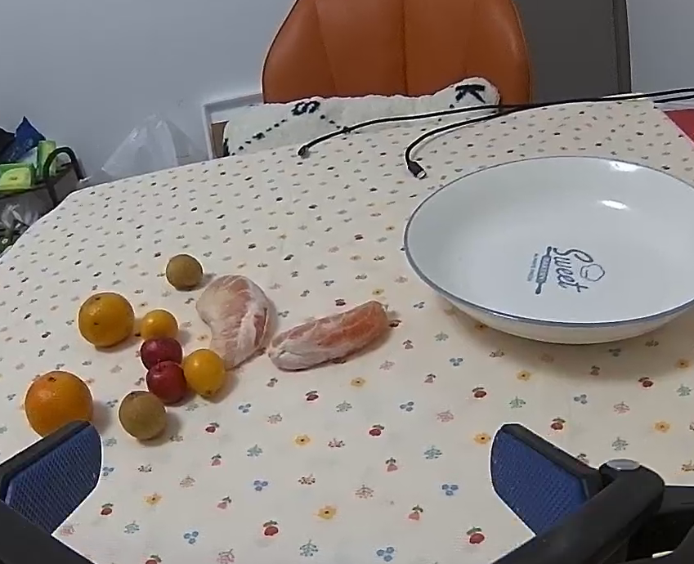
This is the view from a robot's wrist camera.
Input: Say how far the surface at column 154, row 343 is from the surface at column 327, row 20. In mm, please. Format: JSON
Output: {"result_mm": 836}
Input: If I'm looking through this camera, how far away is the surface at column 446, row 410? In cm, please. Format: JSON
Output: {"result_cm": 30.2}
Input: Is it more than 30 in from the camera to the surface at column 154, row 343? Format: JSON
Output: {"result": false}
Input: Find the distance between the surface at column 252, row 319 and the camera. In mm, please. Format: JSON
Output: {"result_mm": 375}
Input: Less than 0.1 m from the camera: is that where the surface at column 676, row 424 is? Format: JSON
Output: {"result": false}
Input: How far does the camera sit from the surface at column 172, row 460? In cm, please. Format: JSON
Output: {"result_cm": 30.2}
